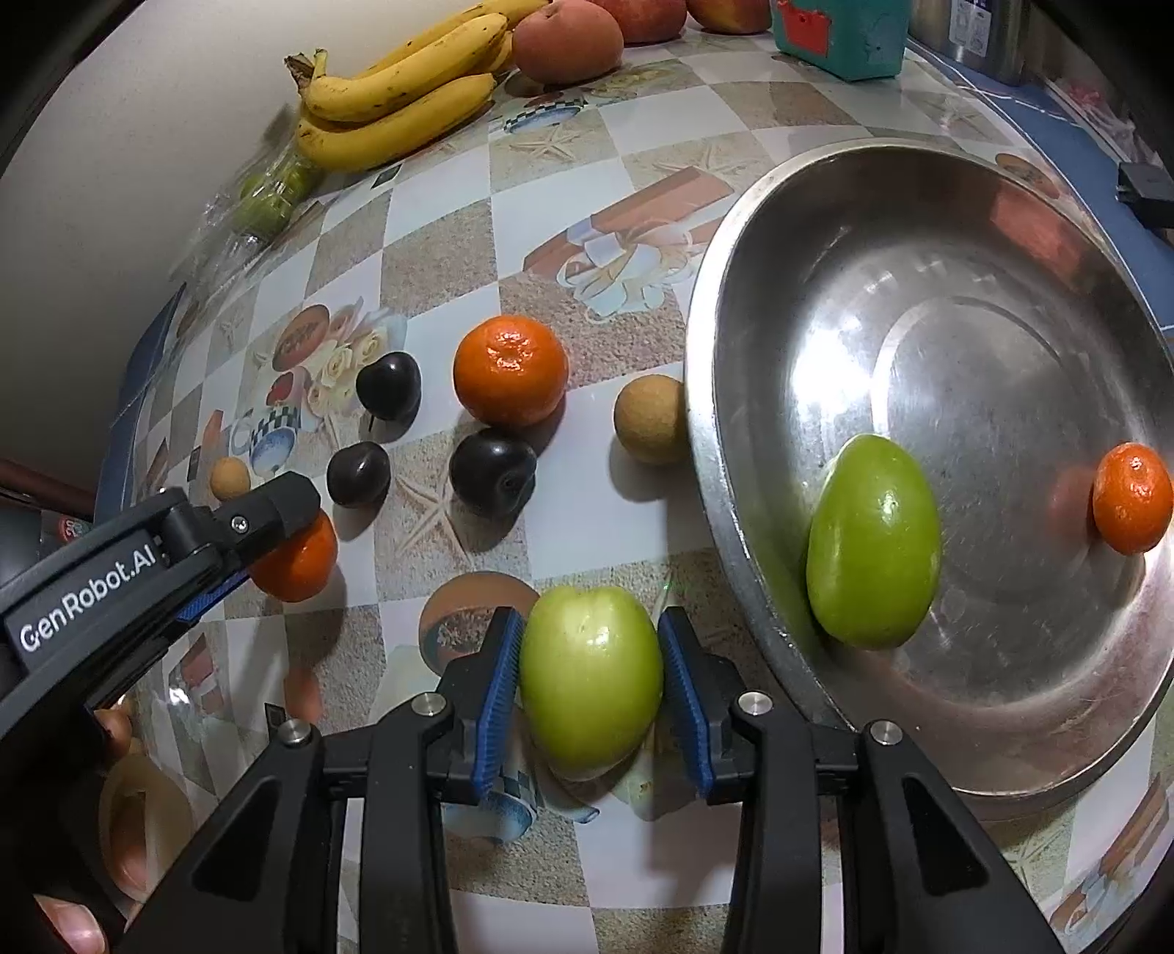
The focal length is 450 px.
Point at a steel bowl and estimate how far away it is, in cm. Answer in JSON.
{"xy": [899, 289], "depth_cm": 12.3}
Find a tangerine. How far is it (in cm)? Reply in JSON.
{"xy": [511, 369], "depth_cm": 12.7}
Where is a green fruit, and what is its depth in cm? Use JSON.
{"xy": [874, 548], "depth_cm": 8.6}
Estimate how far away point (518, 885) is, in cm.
12.1
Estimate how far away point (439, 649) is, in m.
0.148
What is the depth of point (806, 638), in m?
0.094
